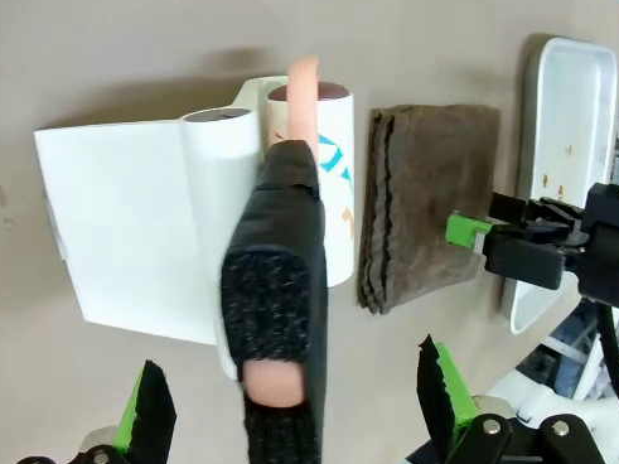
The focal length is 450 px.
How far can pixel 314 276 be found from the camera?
0.316 ft

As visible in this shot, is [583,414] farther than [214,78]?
Yes

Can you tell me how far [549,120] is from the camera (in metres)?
0.496

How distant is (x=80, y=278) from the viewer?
0.677 feet

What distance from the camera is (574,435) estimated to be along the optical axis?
8.5cm

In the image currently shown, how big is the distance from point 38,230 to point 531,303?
60.7 centimetres

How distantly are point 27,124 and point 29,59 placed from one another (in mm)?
30

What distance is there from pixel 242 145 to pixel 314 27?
15.0 cm

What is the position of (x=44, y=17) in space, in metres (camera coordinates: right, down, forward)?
(-0.116, -0.098, 0.163)

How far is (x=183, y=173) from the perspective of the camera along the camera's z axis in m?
0.164

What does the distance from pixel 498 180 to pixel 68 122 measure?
40.5 centimetres

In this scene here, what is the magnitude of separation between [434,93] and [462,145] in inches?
2.06

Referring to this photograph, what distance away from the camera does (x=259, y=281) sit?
0.093 m

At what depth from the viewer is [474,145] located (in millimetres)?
379

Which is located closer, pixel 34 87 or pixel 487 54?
pixel 34 87

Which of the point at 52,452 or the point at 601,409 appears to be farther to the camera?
the point at 601,409

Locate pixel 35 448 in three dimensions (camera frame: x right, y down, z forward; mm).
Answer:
(-164, 130, 218)

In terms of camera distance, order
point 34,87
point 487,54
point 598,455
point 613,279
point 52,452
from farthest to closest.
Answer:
point 487,54, point 613,279, point 52,452, point 34,87, point 598,455

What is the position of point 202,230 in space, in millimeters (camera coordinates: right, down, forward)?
(-37, -1, 154)

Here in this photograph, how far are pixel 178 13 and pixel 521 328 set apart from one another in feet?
1.795

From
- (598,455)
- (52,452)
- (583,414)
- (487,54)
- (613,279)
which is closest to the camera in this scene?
(598,455)

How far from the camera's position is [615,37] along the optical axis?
61.9cm

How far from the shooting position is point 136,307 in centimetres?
20.3
